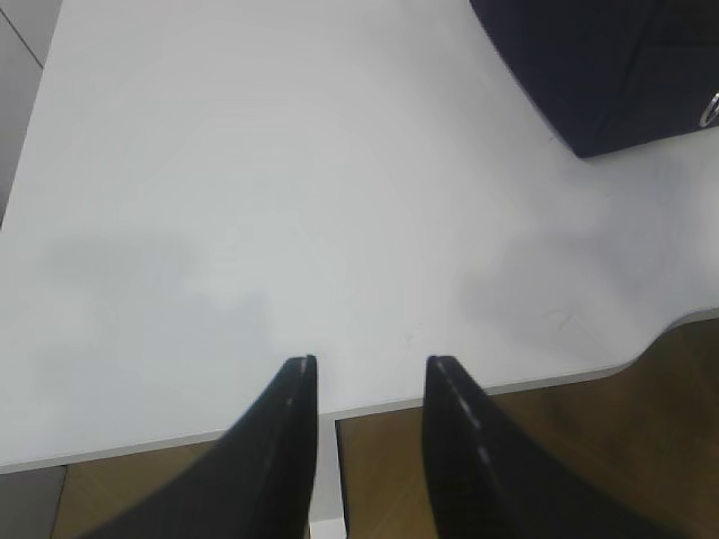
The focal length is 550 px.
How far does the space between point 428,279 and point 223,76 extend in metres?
0.22

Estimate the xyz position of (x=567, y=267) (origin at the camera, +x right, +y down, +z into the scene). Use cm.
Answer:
(11.4, 0.9, 30.3)

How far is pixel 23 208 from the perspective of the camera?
1.166 ft

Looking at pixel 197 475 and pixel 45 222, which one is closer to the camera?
pixel 197 475

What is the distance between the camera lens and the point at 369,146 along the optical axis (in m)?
0.36

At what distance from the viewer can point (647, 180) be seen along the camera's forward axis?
0.33 m

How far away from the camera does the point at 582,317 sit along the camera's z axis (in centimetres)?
28.8

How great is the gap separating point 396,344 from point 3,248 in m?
0.25

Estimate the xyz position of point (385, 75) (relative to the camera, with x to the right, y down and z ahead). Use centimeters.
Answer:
(1.9, -12.3, 38.9)

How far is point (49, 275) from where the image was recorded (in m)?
0.33

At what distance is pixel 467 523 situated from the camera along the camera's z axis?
0.266ft

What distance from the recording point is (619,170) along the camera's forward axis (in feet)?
1.10

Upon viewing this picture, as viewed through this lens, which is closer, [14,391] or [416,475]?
[14,391]

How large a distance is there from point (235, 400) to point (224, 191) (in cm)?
13.5

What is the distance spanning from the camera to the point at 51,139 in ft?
1.26

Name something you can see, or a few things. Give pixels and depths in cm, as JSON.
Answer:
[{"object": "bag", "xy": [607, 66], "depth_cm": 29.9}]

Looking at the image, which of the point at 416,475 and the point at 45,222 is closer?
the point at 45,222

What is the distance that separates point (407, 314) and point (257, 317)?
82 mm
